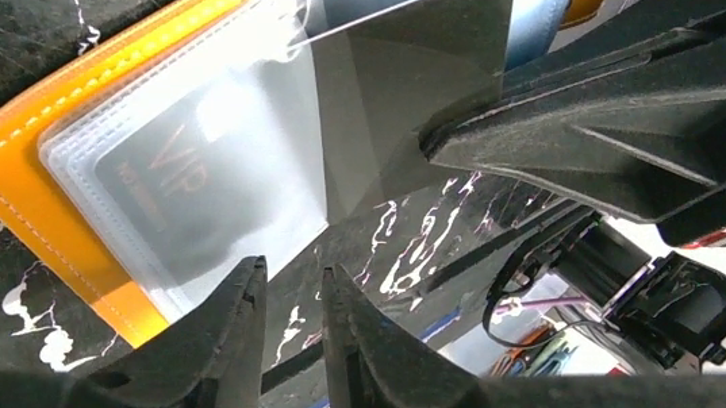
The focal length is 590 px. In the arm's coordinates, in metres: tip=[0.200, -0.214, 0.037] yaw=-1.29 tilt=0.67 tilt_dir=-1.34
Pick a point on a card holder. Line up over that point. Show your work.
Card holder: at (42, 201)
Going straight down, the gripper lands at: (260, 237)
Error right in the image ≈ -0.042 m
Error up in the image ≈ 0.044 m
Image right, in the arm's axes = (cos(yaw), sin(yaw)) = (cos(-1.29), sin(-1.29)) = (0.277, -0.961)
Image up, in the arm's axes = (-sin(yaw), cos(yaw)) = (0.961, 0.277)
Move = error right × image right + error up × image up = -0.042 × (0.277, -0.961) + 0.044 × (0.961, 0.277) = (0.031, 0.053) m
Target = tip + move = (0.200, -0.214) + (0.031, 0.053) = (0.231, -0.161) m
Length of the move = √(0.031² + 0.053²) = 0.061 m
Lined up before the move (within 0.02 m)? 0.061 ≥ 0.02, so no
